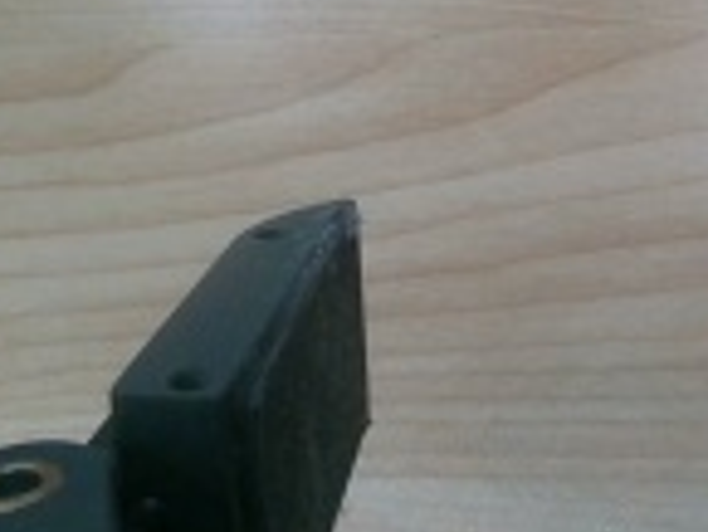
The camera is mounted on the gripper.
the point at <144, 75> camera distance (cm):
20.8
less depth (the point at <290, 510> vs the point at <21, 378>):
point at <290, 510>
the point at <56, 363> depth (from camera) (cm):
17.0
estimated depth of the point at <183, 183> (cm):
18.5
